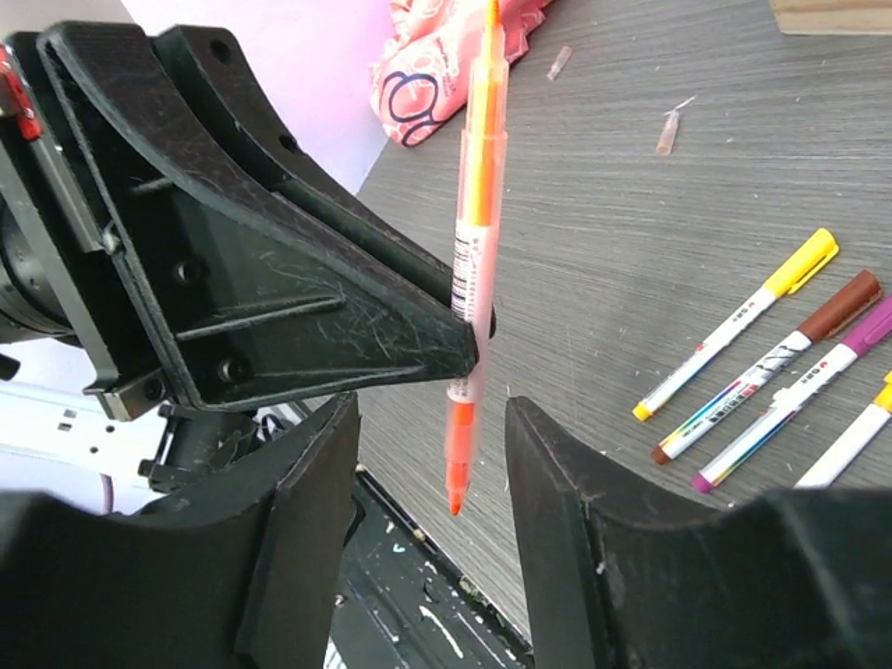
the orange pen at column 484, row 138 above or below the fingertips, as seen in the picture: Above
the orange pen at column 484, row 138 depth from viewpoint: 0.114m
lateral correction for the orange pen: Right
